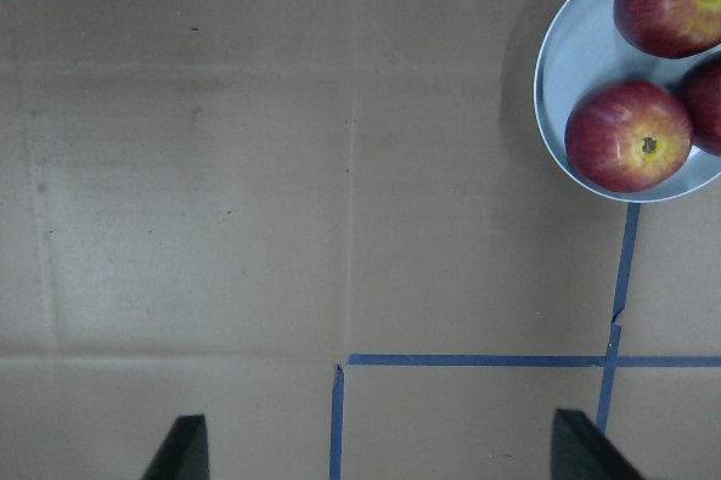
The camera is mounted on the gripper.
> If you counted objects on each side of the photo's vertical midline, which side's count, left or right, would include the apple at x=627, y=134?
right
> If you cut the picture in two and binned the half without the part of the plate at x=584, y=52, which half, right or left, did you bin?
left
